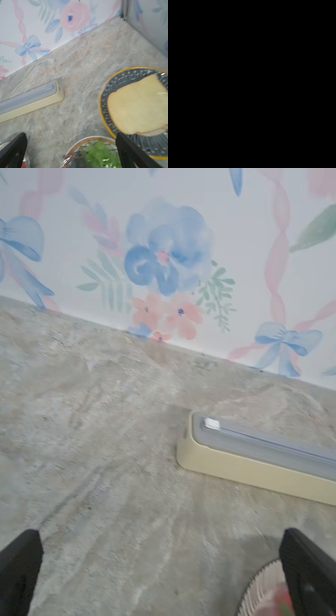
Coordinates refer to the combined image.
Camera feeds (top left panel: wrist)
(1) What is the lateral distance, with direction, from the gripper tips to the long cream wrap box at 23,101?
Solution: 187mm to the left
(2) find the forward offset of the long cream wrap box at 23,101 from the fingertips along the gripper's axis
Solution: 220mm
